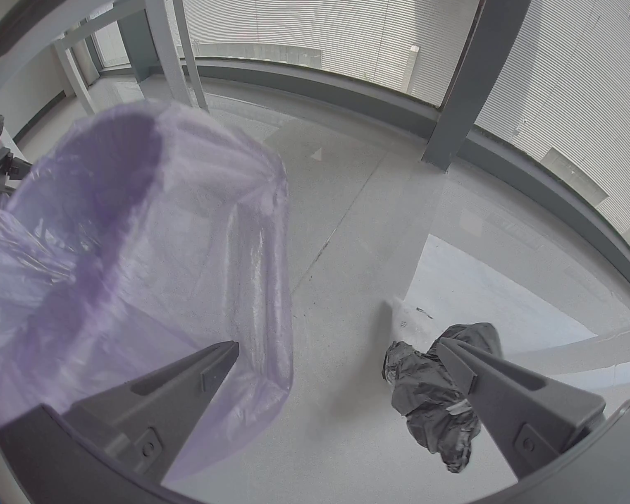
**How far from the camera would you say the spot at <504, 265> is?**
29.0 cm

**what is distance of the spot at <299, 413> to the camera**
22.3 cm

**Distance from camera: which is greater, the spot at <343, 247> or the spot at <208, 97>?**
the spot at <208, 97>

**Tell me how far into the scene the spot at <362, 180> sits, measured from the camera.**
37.7 cm

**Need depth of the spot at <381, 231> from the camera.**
32.8 cm

